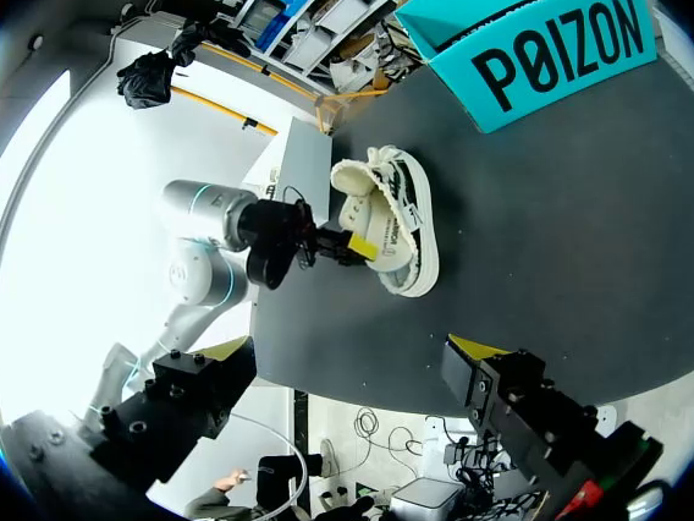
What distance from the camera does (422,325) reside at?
335mm

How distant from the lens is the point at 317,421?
1.57m

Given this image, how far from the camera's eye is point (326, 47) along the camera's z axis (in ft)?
5.22

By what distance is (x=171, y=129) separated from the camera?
143.4 cm

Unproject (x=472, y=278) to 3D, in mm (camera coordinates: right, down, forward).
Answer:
(156, 23, 294)

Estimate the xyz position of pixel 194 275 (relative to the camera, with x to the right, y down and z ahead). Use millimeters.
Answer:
(-230, 25, 342)

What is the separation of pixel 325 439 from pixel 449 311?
165.9 cm

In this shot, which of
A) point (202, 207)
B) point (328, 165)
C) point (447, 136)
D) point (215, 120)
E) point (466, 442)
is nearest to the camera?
point (202, 207)

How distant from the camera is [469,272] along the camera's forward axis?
0.980 feet

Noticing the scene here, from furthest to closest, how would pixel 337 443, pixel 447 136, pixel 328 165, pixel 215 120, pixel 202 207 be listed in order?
1. pixel 215 120
2. pixel 337 443
3. pixel 328 165
4. pixel 447 136
5. pixel 202 207

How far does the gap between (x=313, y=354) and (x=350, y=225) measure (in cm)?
29.6

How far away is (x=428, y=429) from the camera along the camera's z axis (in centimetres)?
86.1

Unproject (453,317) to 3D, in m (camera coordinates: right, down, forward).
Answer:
(0.135, 0.073, 0.301)

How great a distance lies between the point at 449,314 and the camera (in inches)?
12.10

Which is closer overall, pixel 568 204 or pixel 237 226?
pixel 568 204

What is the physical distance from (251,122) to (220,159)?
0.52 meters

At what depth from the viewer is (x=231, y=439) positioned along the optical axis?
1.28 m

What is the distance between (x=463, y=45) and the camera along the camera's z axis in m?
0.19

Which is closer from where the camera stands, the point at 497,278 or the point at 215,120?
the point at 497,278

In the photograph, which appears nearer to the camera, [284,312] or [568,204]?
[568,204]

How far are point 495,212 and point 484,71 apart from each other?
0.18 m

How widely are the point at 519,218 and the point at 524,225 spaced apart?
1.2 cm

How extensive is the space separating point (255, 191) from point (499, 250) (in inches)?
33.11
